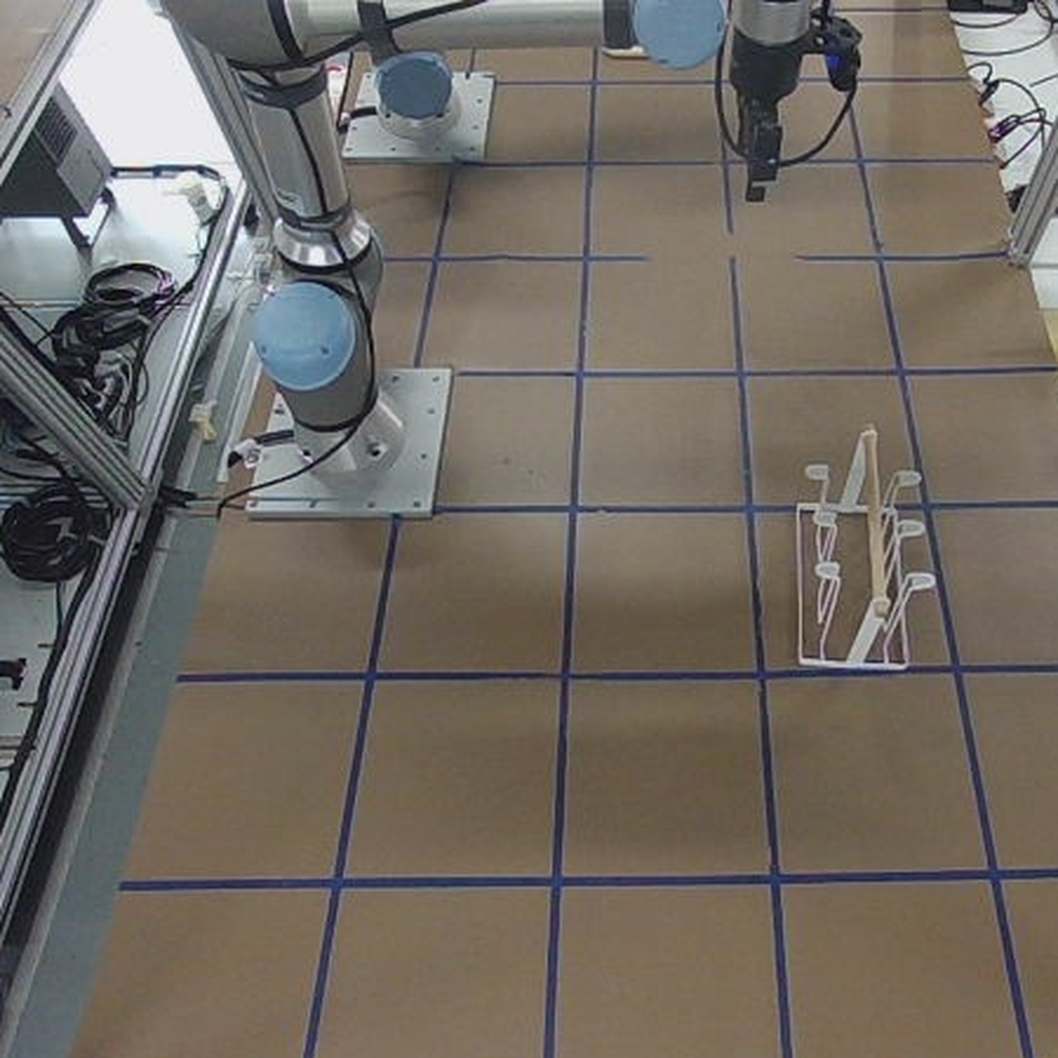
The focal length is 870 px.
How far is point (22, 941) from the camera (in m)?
1.661
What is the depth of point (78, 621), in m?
1.828
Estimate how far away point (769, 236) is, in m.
1.440
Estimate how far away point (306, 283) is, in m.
1.052
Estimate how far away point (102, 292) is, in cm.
228.6
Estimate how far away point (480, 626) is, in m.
1.095
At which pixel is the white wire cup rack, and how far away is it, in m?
(854, 588), 1.114 m
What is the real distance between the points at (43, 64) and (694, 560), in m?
1.633
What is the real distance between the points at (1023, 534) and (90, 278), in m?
2.403
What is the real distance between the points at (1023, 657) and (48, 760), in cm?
177.8
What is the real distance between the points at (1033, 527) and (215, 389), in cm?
208.7
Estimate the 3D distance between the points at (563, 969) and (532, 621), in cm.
40.1
